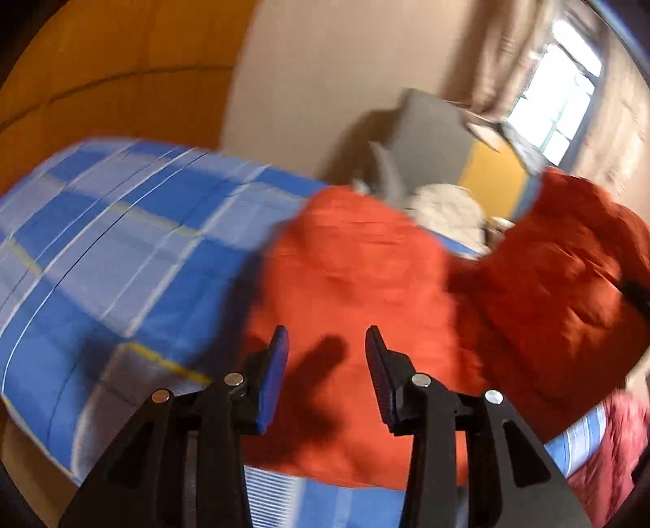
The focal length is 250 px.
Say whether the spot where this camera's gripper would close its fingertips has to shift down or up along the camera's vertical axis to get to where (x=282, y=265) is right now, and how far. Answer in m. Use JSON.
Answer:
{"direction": "up", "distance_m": 0.041}

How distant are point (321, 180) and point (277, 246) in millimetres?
1380

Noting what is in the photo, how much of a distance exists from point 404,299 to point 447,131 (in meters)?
1.083

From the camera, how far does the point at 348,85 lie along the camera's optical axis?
1.066 meters

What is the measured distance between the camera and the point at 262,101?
3.879ft

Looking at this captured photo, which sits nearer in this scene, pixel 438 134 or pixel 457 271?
pixel 457 271

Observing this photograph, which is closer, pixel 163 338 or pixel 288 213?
pixel 163 338

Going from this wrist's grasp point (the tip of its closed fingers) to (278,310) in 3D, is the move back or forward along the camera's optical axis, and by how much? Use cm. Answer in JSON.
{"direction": "forward", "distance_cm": 2.3}

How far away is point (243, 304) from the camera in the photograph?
239 mm

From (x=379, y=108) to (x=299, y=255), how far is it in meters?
1.319

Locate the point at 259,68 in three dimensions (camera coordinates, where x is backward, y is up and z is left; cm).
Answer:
(-104.3, 117.0, 37.1)

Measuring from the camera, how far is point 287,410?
0.379ft

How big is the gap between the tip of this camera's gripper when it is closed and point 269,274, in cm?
6.9

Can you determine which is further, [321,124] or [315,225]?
[321,124]

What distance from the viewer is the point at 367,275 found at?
0.188m

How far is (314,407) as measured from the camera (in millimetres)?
115

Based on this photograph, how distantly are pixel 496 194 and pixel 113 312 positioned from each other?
4.651ft

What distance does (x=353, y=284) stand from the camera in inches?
7.02

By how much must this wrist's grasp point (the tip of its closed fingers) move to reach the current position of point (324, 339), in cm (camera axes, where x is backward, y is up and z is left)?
(-1.2, -0.4, 0.0)

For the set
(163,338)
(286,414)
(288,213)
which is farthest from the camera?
(288,213)

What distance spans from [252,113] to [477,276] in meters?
1.519

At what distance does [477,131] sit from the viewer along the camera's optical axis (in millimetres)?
870

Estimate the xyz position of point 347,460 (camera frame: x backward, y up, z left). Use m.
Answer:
(-0.103, -0.097, -0.012)

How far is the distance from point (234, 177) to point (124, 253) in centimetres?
24.2

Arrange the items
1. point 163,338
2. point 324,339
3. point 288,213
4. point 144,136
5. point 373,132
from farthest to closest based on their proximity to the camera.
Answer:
point 373,132, point 144,136, point 288,213, point 163,338, point 324,339

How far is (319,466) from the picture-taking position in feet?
0.332

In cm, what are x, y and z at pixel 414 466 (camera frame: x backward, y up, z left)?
(-4.5, -4.7, -2.2)
